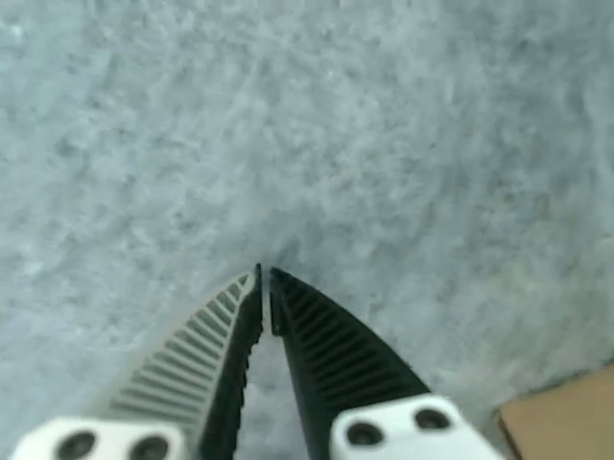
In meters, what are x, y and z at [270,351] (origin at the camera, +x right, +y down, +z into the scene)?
(-0.012, 0.040, 0.144)

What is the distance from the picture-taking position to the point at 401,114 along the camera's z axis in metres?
0.12

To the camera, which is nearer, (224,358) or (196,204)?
(224,358)

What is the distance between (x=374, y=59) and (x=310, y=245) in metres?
0.06

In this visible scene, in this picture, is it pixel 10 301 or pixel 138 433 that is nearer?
pixel 138 433

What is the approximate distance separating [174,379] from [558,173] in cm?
11.7

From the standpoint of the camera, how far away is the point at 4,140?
0.385ft

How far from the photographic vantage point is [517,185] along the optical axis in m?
0.13

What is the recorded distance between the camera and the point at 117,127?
4.62 inches

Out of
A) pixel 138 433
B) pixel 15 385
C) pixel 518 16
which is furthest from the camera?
pixel 15 385

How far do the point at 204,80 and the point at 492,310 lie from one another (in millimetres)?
116

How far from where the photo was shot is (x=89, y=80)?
0.11 m

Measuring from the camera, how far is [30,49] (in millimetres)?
108

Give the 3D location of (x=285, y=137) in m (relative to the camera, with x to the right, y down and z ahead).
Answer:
(-0.006, -0.026, 0.120)

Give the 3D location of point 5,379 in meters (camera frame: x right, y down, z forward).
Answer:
(-0.106, 0.052, 0.153)

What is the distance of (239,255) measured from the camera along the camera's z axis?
0.14 metres

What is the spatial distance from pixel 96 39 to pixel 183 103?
25 mm

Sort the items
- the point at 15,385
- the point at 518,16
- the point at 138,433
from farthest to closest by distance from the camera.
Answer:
the point at 15,385 > the point at 518,16 > the point at 138,433

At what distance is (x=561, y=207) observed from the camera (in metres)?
0.13

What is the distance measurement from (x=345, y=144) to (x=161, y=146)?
5.1 centimetres

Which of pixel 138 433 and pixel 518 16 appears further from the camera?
pixel 518 16

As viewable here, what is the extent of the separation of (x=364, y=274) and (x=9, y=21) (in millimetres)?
118

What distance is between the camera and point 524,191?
5.05 inches
